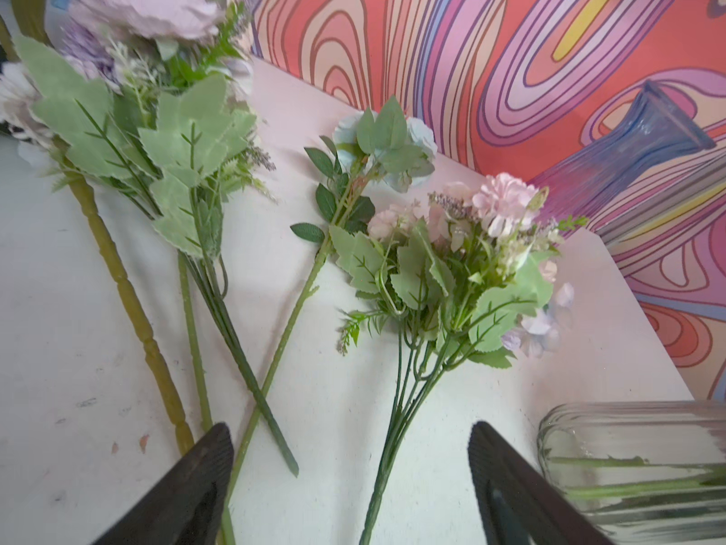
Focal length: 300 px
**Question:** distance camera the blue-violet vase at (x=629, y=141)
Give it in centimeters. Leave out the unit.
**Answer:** 37.4

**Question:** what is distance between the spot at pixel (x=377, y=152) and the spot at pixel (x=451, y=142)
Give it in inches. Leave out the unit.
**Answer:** 11.1

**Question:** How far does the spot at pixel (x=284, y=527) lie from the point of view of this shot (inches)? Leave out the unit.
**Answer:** 6.9

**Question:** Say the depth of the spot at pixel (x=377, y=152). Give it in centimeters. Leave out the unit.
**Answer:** 32.8

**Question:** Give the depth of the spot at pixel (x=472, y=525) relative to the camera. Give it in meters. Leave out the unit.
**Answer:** 0.234

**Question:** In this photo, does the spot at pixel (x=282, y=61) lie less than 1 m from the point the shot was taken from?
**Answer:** yes

